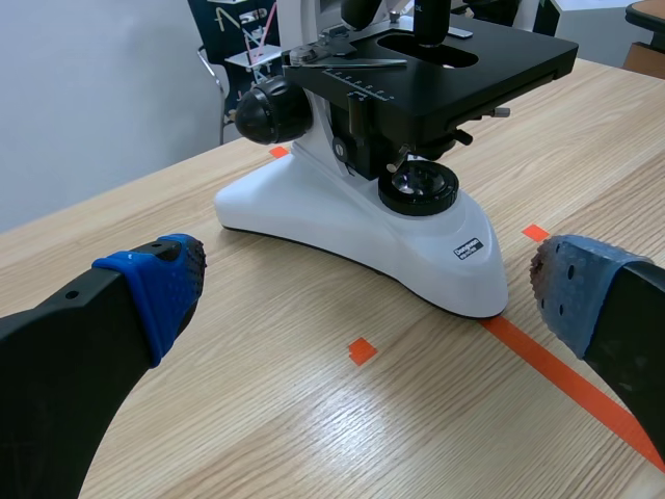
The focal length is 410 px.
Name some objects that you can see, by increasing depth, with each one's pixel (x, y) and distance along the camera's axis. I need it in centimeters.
white microscope: [370, 97]; 22.4 cm
orange tape strip: [616, 418]; 26.8 cm
orange tape strip: [361, 350]; 32.3 cm
orange tape square: [534, 232]; 40.0 cm

